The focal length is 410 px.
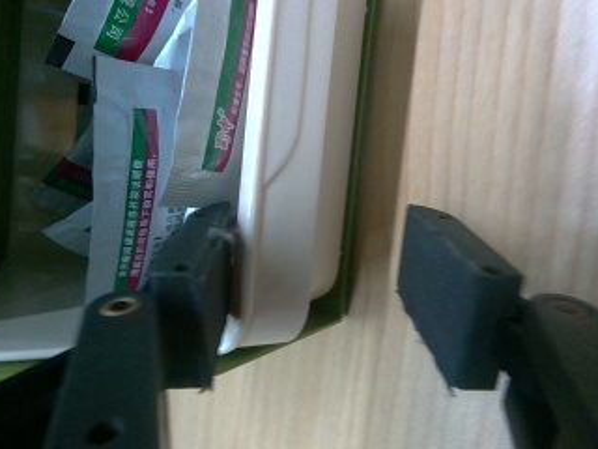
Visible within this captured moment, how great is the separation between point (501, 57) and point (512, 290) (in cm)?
7.3

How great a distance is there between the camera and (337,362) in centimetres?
16.3

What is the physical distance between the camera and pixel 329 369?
0.17m

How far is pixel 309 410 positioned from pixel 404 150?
0.385 feet

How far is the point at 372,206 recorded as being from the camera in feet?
0.49

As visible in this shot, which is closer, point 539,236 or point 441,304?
point 441,304

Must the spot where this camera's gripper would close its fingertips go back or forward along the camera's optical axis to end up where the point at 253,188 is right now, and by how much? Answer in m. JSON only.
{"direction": "back", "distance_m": 0.021}

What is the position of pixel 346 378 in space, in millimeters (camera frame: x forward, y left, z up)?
(157, -18, -60)

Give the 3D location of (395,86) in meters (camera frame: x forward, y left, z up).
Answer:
(0.143, -0.033, 0.048)

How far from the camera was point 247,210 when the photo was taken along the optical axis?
93 millimetres

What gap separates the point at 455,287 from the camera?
75 mm

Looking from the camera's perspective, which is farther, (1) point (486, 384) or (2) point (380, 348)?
(2) point (380, 348)

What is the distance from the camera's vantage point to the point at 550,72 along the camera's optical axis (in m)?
0.10

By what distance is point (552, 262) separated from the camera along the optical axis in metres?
0.10

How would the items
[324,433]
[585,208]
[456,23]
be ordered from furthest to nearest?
[324,433], [456,23], [585,208]

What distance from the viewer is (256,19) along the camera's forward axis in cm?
10.9

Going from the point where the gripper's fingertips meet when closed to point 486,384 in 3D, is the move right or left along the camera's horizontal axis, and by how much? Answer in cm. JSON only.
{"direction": "right", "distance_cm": 2.9}

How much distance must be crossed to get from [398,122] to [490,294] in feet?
0.28

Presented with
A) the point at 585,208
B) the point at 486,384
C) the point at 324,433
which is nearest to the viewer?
the point at 486,384

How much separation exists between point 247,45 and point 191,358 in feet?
0.27

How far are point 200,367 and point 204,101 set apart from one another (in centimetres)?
6.1

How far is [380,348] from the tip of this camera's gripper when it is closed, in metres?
0.05

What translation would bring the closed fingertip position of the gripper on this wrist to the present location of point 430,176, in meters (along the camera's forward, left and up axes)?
(0.015, -0.037, 0.022)

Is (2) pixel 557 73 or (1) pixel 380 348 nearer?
(2) pixel 557 73

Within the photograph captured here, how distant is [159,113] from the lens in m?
0.11

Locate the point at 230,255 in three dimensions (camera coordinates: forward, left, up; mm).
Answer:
(94, 16, -7)

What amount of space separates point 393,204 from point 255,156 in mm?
60
